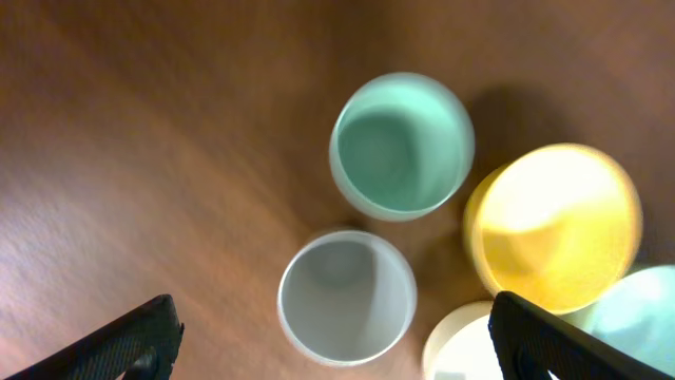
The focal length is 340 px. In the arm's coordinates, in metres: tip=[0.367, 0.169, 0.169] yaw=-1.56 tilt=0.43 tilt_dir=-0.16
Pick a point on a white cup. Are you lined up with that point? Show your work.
White cup: pixel (348, 289)
Where the gripper would land: (320, 224)
Gap right in the image ≈ 0.023 m
Gap up in the image ≈ -0.053 m
Image right, in the arm's axes = (cos(yaw), sin(yaw)) = (cos(-1.56), sin(-1.56)) = (0.011, -1.000)
Image up, in the arm's axes = (-sin(yaw), cos(yaw)) = (1.000, 0.011)
Move = gap right · image right + gap up · image up = 0.023 · (0.011, -1.000) + (-0.053) · (1.000, 0.011) = (-0.053, -0.024) m
New position = tip + move = (0.367, 0.169) + (-0.053, -0.024) = (0.314, 0.145) m
Distance to move = √((-0.053)² + (-0.024)²) = 0.058 m
Lined up (within 0.02 m)? 0.058 ≥ 0.02, so no
